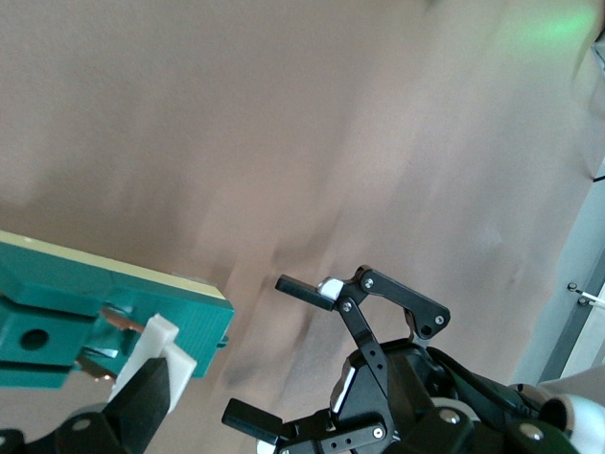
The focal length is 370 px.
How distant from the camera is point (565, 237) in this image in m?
0.553

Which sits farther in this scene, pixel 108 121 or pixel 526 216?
pixel 526 216

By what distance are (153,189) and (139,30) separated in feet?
0.241

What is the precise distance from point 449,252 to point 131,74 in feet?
1.053

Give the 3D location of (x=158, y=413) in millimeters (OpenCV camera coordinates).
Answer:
(-54, 70, 138)

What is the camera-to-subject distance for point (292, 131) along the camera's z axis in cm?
22.7

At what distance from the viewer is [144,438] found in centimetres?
12.7

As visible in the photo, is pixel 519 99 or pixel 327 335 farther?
pixel 519 99

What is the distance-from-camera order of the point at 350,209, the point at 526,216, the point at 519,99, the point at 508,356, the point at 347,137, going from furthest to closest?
the point at 508,356 > the point at 526,216 > the point at 519,99 > the point at 350,209 > the point at 347,137

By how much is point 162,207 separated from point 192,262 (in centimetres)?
3.7

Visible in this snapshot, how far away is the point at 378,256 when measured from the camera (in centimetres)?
31.1

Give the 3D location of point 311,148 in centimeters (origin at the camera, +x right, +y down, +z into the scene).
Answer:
(0.6, -5.0, 23.9)

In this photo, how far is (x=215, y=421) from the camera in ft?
0.851

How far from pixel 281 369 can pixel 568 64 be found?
1.444 ft

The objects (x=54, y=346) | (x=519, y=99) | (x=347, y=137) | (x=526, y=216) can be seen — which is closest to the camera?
(x=54, y=346)

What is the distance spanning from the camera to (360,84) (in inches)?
9.72

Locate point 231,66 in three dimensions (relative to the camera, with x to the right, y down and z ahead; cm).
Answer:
(-3.7, -8.4, 19.4)

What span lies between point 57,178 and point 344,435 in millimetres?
188

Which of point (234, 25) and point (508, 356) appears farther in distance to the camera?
point (508, 356)

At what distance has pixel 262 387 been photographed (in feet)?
0.904

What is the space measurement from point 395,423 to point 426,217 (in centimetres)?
22.8

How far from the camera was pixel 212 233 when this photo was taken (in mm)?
216

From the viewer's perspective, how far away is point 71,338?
14.0 cm
